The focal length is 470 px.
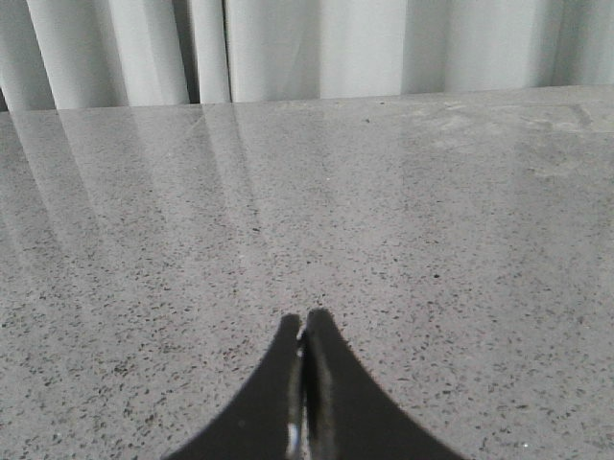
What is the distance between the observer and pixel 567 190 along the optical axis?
34.7cm

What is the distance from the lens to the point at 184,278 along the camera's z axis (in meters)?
0.28

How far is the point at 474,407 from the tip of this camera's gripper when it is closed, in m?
0.10

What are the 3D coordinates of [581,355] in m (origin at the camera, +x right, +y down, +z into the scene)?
(0.121, 0.059, 0.207)

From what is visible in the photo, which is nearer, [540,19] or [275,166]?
[275,166]

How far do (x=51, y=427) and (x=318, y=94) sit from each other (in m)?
0.53

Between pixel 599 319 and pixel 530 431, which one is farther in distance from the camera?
pixel 599 319

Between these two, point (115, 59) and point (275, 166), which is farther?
point (115, 59)

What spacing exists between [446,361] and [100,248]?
0.23 meters

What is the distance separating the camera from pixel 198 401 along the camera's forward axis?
0.652ft

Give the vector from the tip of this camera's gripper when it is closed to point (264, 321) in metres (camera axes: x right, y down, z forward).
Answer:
(-0.023, 0.020, 0.124)

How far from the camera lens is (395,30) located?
1.919 ft

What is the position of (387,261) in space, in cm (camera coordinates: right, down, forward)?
(5.0, 2.5, 28.1)

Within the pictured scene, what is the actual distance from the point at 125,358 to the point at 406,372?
13.0 cm

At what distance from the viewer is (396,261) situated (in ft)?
0.92

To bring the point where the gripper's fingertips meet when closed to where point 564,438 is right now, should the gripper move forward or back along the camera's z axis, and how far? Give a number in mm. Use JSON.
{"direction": "forward", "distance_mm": 56}

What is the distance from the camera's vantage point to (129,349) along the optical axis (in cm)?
22.9

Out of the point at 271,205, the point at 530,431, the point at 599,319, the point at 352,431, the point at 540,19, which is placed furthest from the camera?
the point at 540,19

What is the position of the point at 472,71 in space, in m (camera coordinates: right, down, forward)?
(0.218, -0.191, 0.615)

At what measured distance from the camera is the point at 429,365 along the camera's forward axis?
0.21m

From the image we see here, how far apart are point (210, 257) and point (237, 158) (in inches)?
7.06

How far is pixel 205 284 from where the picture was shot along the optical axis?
0.27 m

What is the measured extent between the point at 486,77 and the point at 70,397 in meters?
0.59

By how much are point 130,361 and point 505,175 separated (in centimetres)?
30.5

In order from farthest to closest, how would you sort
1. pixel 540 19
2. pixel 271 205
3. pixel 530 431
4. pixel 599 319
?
1. pixel 540 19
2. pixel 271 205
3. pixel 599 319
4. pixel 530 431

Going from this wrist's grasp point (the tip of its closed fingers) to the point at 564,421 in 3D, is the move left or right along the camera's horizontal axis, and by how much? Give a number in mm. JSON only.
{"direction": "right", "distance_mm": 95}

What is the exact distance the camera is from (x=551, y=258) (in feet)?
0.90
